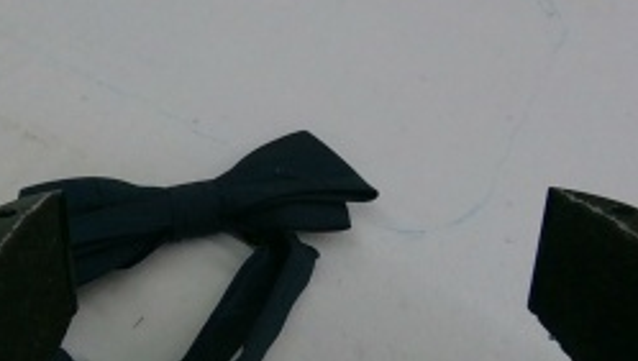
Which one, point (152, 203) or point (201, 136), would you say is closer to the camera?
point (152, 203)

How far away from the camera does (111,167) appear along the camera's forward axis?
20.7 cm

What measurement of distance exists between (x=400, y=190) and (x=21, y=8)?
201 mm

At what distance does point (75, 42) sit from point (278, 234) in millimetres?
143

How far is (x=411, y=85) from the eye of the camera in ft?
0.832

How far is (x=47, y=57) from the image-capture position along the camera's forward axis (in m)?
0.239

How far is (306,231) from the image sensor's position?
199 mm

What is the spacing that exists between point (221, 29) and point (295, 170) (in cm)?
9.9

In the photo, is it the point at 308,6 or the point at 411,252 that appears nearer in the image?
the point at 411,252

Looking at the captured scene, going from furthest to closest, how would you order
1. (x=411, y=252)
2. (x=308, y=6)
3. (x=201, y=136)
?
(x=308, y=6) → (x=201, y=136) → (x=411, y=252)

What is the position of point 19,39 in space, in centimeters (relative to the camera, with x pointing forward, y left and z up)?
(24.4, 13.9, 6.6)

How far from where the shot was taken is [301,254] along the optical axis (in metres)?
0.183

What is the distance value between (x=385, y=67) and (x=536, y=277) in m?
0.168

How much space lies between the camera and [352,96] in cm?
24.6

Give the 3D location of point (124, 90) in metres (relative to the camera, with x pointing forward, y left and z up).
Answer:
(0.232, 0.084, 0.039)

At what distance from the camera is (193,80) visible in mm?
241

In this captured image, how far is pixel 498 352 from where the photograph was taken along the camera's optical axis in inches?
7.20
